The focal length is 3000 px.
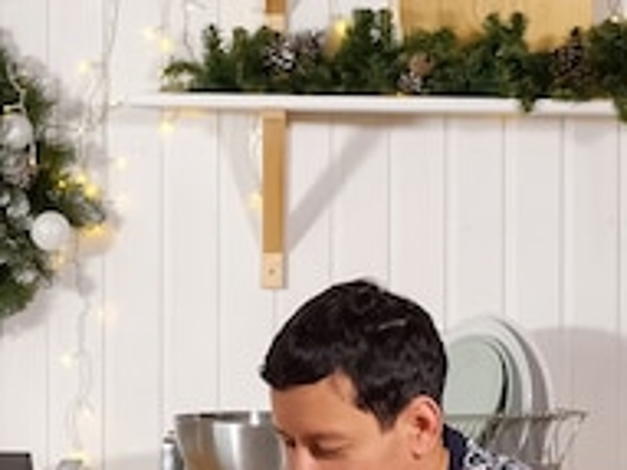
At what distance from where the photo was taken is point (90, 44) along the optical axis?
4.98 m

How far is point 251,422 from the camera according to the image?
4710mm

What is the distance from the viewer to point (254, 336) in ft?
16.4

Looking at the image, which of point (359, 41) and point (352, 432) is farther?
point (359, 41)

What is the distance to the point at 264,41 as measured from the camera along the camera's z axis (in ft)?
15.6

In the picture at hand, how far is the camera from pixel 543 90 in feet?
15.5

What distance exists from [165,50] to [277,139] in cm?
28

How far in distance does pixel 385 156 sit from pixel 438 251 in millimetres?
180

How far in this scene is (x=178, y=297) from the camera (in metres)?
5.00

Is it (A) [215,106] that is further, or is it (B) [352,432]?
(A) [215,106]

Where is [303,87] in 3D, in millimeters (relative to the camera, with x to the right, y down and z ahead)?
(-16, -233, 4743)

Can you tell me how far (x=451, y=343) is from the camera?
478 centimetres

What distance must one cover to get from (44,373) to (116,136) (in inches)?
16.2

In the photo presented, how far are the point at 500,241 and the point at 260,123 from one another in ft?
1.48

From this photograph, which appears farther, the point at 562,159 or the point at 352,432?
the point at 562,159

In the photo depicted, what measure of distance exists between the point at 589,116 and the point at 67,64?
0.86 meters

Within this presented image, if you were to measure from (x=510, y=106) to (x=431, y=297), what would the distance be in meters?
0.43

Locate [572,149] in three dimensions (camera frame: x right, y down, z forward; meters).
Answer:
(0.43, -0.14, 5.00)

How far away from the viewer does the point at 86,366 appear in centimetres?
500

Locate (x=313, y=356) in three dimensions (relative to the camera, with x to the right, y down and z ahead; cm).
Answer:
(0, 11, 281)

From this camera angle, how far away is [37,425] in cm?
500
